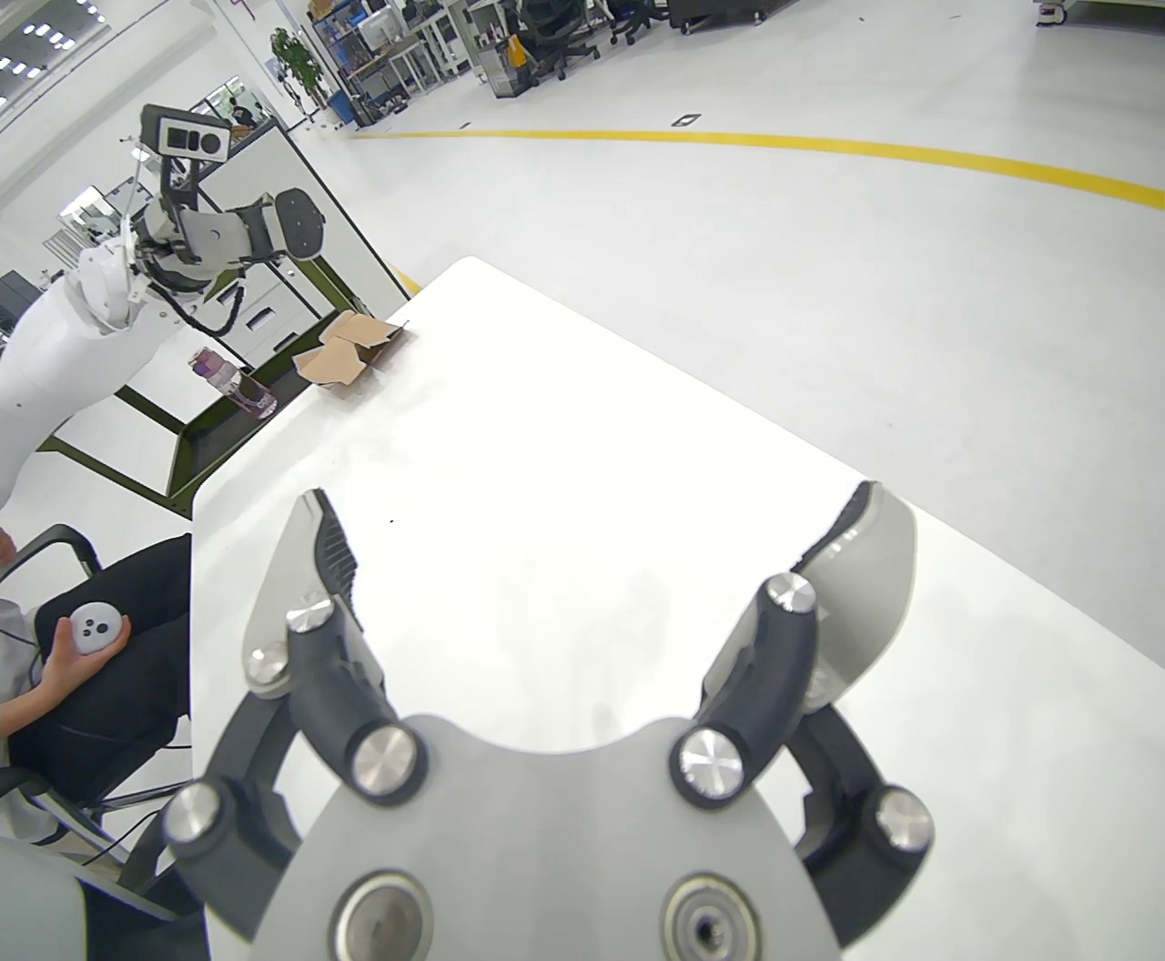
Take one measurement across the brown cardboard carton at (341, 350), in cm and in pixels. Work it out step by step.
Physical span ≈ 13.1 cm
Endpoints: (311, 381), (374, 318)
Span in pixels = √((374 - 311)² + (381 - 318)²) = 89 px
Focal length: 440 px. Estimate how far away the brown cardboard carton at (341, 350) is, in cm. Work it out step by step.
Distance from the camera = focal length · physical span / span in pixels = 440 · 13.1 / 89 = 64.8 cm
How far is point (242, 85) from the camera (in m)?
4.081
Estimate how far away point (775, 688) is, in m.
0.062
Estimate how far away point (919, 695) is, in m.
0.210
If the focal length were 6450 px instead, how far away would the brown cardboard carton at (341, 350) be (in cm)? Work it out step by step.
Distance from the camera = focal length · physical span / span in pixels = 6450 · 13.1 / 89 = 949.4 cm
